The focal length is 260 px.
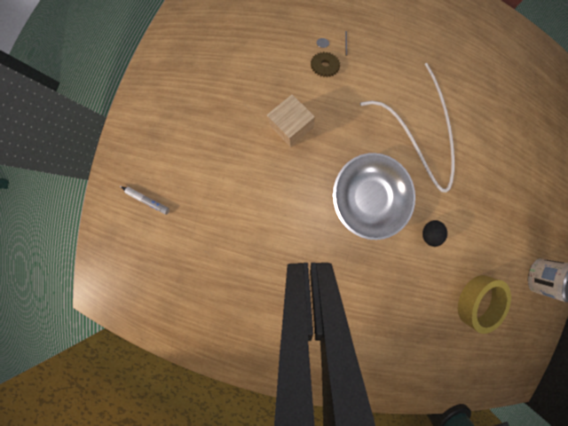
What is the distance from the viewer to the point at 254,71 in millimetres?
409

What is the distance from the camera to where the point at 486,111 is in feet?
1.25

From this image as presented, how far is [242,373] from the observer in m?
0.40

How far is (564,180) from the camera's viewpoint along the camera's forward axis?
0.36m

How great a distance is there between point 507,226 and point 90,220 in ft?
2.70

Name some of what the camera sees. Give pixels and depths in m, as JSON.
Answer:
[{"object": "block", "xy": [291, 120], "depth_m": 0.354}, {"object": "gear", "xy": [324, 69], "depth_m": 0.392}, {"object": "coin", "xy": [322, 43], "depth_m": 0.400}, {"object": "marker", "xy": [145, 200], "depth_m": 0.404}, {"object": "bowl", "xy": [374, 196], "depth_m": 0.389}, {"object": "ball", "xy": [435, 233], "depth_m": 0.346}]

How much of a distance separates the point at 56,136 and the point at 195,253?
1.14 m

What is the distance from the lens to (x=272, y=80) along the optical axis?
407mm

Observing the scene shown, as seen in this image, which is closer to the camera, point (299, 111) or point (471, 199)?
point (299, 111)

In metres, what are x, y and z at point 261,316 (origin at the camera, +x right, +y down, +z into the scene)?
(-0.037, 0.169, 0.401)

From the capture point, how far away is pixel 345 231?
39.5 cm

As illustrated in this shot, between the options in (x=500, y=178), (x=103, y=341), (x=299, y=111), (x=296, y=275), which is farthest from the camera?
(x=103, y=341)

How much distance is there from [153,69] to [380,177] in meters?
0.48

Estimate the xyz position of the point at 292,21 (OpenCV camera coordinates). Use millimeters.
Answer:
(16, -367, 407)

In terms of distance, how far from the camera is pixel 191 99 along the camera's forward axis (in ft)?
1.36

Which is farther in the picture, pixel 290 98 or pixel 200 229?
pixel 200 229

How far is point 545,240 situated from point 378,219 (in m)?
0.43

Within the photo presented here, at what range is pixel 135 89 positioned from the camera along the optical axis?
0.42 metres
